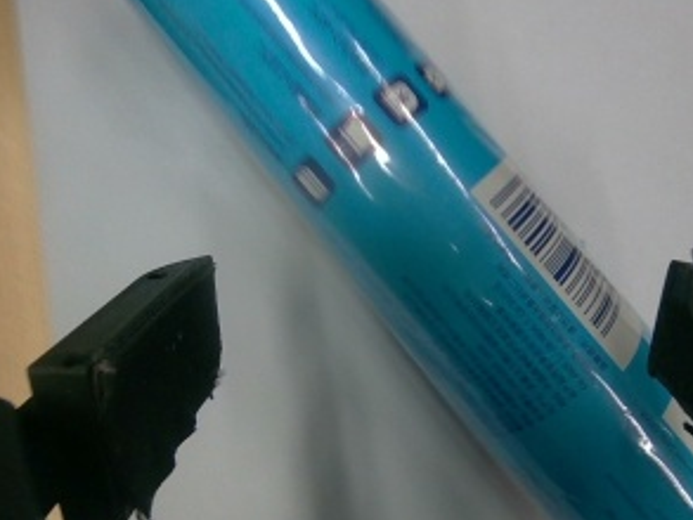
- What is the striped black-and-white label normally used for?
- It is a barcode, used for scanning to identify a product.
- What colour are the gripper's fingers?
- The gripper's fingers are black.
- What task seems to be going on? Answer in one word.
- Grasping
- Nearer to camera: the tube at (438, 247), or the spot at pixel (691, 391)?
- the spot at pixel (691, 391)
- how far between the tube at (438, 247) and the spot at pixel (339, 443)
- 82 millimetres
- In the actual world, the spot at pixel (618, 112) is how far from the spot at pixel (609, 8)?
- 48 millimetres
